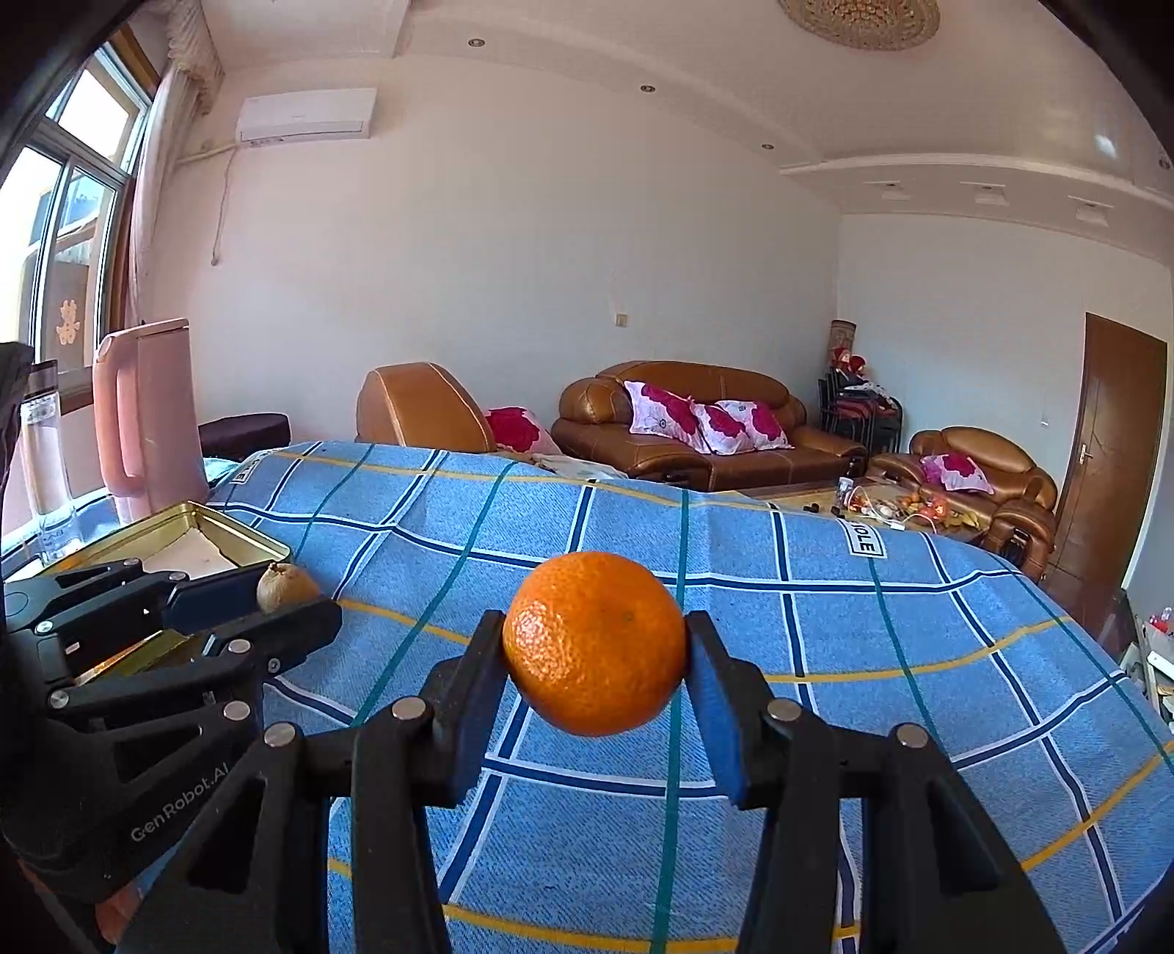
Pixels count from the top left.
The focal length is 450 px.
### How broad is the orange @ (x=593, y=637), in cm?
4.3 centimetres

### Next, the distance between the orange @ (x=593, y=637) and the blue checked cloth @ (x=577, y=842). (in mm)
117 millimetres

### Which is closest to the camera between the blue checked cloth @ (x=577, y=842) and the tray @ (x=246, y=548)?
the blue checked cloth

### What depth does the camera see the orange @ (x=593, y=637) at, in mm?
95 millimetres

